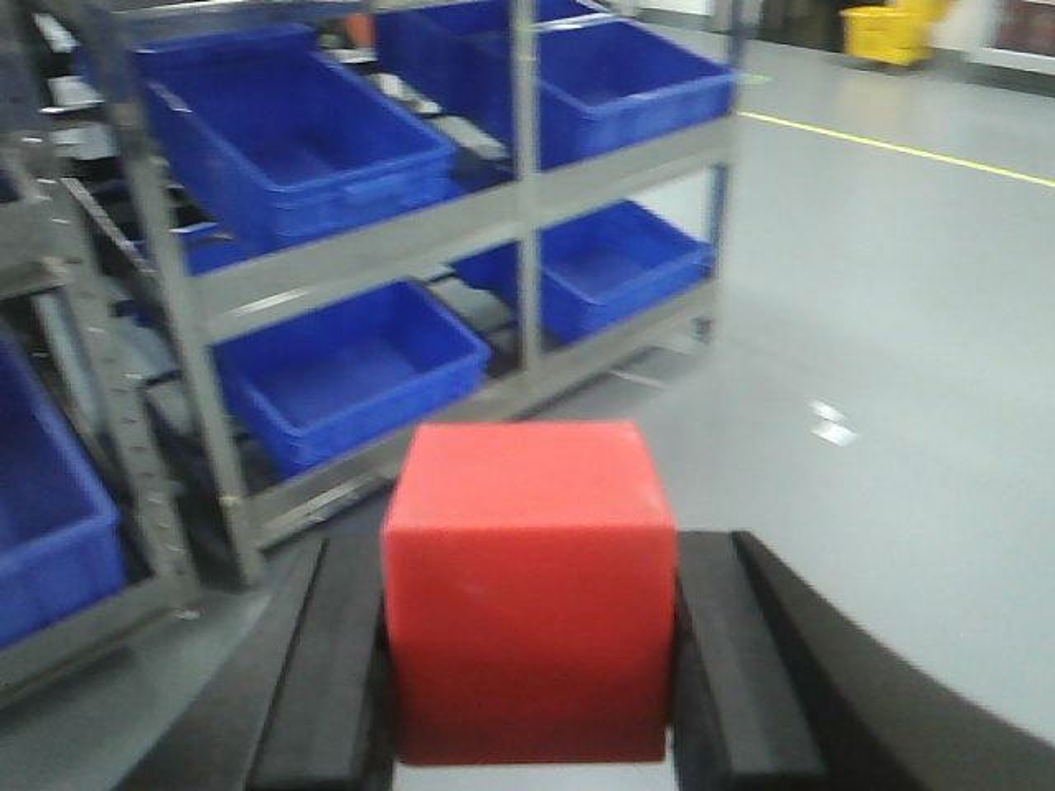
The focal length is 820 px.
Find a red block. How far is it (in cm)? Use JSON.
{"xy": [533, 542], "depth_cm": 9.0}
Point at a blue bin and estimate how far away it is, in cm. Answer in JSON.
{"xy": [60, 551], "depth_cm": 110.1}
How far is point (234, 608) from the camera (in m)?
1.359
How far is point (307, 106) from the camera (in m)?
1.649
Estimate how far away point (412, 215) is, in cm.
135.2
